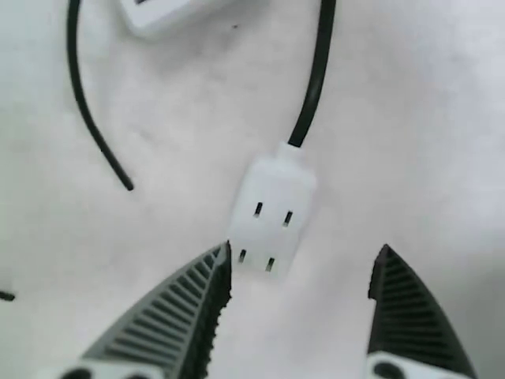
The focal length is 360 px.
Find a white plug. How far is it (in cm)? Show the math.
Position in the image: (271, 212)
Endpoints: (236, 199), (306, 222)
Span in pixels = √((306 - 236)² + (222 - 199)²) = 74 px
Actual span ≈ 3.4 cm
Distance from the camera = focal length × actual span / span in pixels = 360 × 3.4 / 74 = 16.5 cm
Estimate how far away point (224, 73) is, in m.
0.141
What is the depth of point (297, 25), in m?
0.134
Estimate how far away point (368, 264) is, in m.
0.173
